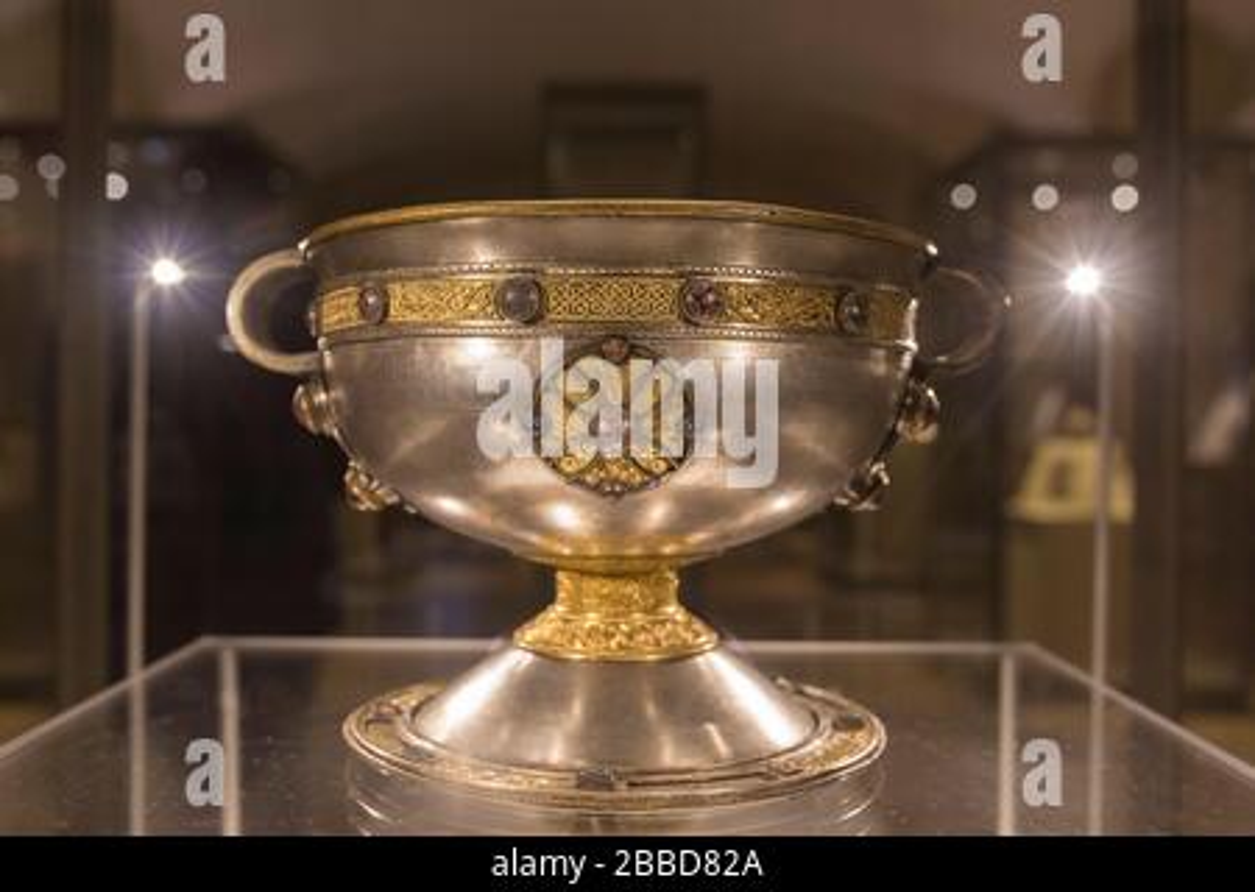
For my lab report, what is the width of the circular handle ring at column 260, row 305?
Options: 6.1 inches | 3.8 inches | 2.3 inches | 1.4 inches
1.4 inches
closest to cam between the circular handle ring at column 260, row 305 and the gold decorative band at column 617, row 302?
Options: the circular handle ring | the gold decorative band
the gold decorative band
Give the true size of the gold decorative band at column 617, row 302 along its longest axis.
Options: 6.5 inches | 30.3 inches | 14.1 inches | 65.1 inches
6.5 inches
